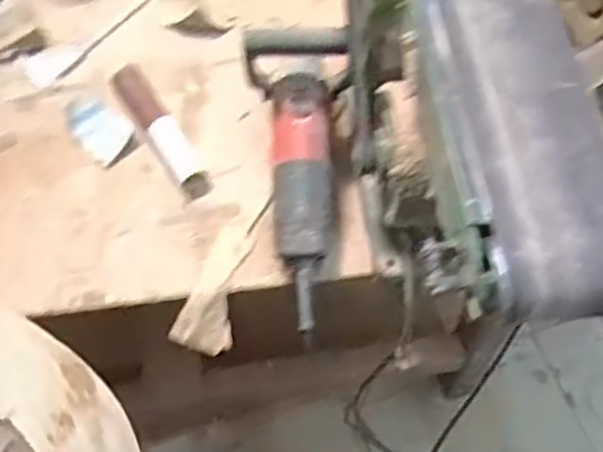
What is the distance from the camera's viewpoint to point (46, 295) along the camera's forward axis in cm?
81.5

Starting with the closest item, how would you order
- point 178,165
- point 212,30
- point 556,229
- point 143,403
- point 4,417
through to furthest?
1. point 4,417
2. point 556,229
3. point 178,165
4. point 212,30
5. point 143,403

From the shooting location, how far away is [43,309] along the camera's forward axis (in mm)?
805

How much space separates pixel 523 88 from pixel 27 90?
1.956 feet

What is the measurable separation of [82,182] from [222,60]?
23.6 cm

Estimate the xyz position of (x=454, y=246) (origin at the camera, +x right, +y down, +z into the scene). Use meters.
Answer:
(0.111, 0.015, 0.551)

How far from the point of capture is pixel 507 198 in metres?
0.536

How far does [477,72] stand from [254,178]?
31.7 cm

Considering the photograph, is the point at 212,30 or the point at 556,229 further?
the point at 212,30

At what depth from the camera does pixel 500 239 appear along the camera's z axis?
20.63 inches

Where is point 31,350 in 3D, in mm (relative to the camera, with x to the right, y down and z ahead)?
(-183, 84, 503)

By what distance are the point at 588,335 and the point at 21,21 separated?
1157 millimetres

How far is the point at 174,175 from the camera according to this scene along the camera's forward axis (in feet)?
2.801

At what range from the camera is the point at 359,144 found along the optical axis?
0.741 meters

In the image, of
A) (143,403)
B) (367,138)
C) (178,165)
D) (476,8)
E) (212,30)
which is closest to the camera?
(476,8)

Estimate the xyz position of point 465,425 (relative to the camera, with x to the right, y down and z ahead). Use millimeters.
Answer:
(291, 354, 1348)

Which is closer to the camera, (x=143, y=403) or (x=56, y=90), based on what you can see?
(x=56, y=90)

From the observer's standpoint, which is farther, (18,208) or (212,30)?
(212,30)

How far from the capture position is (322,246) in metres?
0.772

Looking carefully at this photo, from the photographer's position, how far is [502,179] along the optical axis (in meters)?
0.543

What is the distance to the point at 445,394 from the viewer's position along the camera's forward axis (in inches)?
53.66

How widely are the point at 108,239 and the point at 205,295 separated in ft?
0.490

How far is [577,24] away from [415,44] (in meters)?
0.491
